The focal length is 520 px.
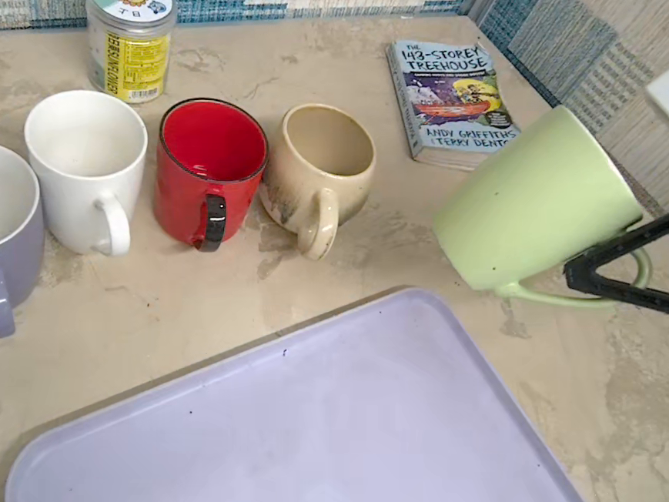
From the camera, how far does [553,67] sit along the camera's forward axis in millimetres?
854

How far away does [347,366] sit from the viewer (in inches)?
16.92

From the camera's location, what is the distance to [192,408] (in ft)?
1.181

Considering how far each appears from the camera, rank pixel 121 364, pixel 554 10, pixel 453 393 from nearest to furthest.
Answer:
1. pixel 121 364
2. pixel 453 393
3. pixel 554 10

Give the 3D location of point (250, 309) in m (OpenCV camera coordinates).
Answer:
(-0.074, 0.046, 0.427)

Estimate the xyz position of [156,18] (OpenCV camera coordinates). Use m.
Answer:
(-0.166, -0.201, 0.459)

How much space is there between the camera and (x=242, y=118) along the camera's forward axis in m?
0.431

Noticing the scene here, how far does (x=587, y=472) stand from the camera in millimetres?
467

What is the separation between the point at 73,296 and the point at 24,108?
0.201 m

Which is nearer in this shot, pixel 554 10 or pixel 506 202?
pixel 506 202

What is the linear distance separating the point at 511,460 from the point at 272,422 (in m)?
0.199

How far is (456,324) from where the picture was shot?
19.27 inches

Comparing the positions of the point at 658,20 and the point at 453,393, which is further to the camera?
the point at 658,20

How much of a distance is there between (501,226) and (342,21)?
0.501m

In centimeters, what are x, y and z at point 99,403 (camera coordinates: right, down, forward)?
(-16.6, 10.0, 33.9)

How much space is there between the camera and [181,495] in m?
0.326

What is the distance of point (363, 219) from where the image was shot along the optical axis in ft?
1.769

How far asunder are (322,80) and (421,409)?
15.50 inches

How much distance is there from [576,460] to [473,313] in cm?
13.8

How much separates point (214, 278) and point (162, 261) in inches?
1.80

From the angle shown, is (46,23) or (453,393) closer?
(453,393)

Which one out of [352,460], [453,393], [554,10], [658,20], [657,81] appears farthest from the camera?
[554,10]

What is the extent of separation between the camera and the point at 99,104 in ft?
1.186
